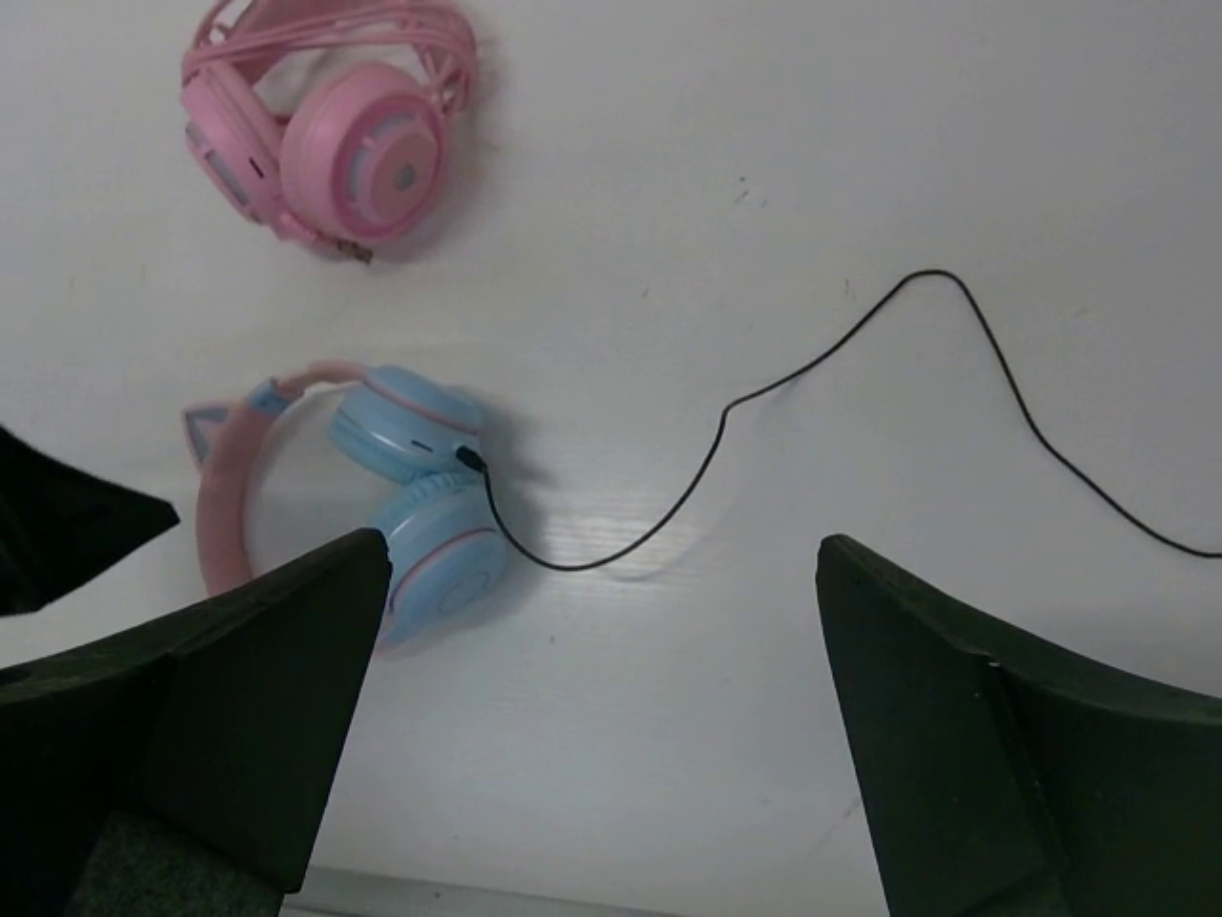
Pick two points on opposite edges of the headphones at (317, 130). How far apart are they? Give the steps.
Physical span ~ 14.7 cm
Edge pixels: (186, 130), (445, 130)
Apparent span = 445 - 186 = 259 px
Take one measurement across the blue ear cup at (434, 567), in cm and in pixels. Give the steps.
Physical span ~ 7.2 cm
Edge pixels: (403, 491), (453, 613)
Apparent span = sqrt((453 - 403)**2 + (613 - 491)**2) = 132 px
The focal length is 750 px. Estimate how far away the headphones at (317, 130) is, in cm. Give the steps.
Depth = focal length * physical span / apparent span = 750 * 14.7 / 259 = 42.6 cm
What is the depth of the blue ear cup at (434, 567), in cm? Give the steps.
Depth = focal length * physical span / apparent span = 750 * 7.2 / 132 = 40.9 cm
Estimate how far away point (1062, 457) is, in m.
0.385
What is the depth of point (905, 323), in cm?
41.5
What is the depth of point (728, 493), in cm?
42.0
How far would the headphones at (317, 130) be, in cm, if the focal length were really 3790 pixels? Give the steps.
Depth = focal length * physical span / apparent span = 3790 * 14.7 / 259 = 215.1 cm
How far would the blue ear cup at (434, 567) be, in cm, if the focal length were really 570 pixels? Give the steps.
Depth = focal length * physical span / apparent span = 570 * 7.2 / 132 = 31.1 cm
